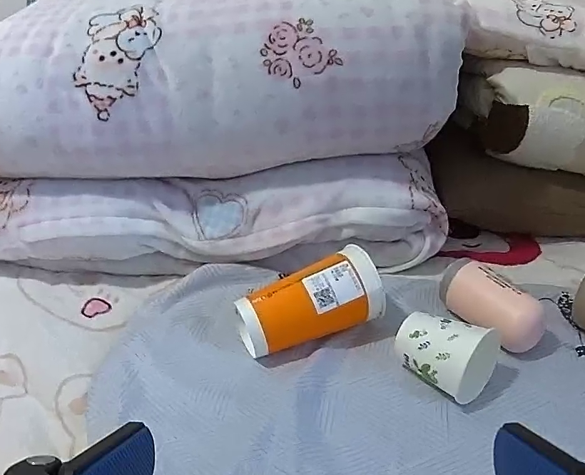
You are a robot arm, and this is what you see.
Measured from the camera, the closer of the pale blue quilted mat located at (312, 434) and point (201, 323) is the pale blue quilted mat located at (312, 434).
The picture puts the stacked pillows located at (205, 78) at a depth of 22 in.
The picture puts point (424, 200) at a depth of 24 in.
In this image, the depth of point (318, 142) is roughly 23 in.
The camera depth at point (407, 327) is 19 in.
Between point (250, 398) and point (17, 38), the lens is nearest to point (250, 398).
